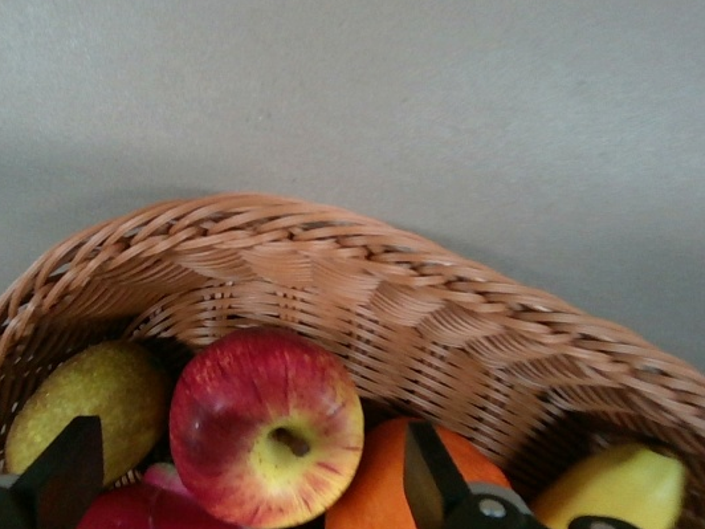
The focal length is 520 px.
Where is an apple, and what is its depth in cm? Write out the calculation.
Location: (265, 406)
Opposite edges: (170, 428), (363, 428)
Span in the image = 363 - 170 = 193 px
Real span ≈ 6.6 cm
Distance = focal length * real span / span in the image = 520 * 6.6 / 193 = 17.8 cm
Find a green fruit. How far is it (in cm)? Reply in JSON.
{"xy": [115, 382], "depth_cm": 18.3}
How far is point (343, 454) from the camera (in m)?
0.172
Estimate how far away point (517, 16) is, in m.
0.207
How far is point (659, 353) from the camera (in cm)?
17.0
